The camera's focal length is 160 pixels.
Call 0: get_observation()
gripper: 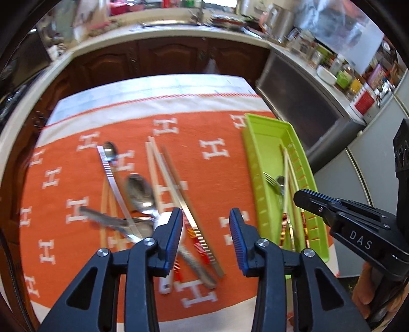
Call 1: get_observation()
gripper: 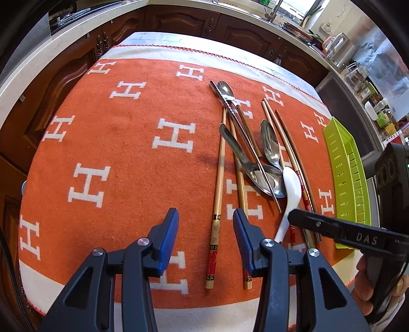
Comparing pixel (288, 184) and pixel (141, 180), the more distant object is pixel (288, 184).
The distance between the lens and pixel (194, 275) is 5.0 inches.
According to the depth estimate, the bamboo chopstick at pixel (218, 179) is 6.6 inches from the camera.
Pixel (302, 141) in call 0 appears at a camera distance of 25.0 inches.
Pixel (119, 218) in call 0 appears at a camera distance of 8.1 inches.
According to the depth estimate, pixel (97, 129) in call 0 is 10.9 inches from the camera.
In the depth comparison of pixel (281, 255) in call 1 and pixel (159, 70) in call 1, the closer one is pixel (281, 255) in call 1.
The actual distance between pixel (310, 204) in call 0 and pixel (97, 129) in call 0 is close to 15.4 inches.
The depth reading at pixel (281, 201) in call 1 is 7.2 inches.
